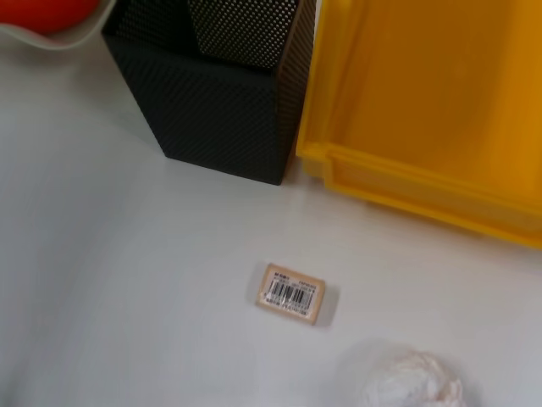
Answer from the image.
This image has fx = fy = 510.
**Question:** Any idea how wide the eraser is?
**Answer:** 22mm

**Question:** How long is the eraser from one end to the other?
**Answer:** 32mm

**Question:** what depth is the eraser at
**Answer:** 263mm

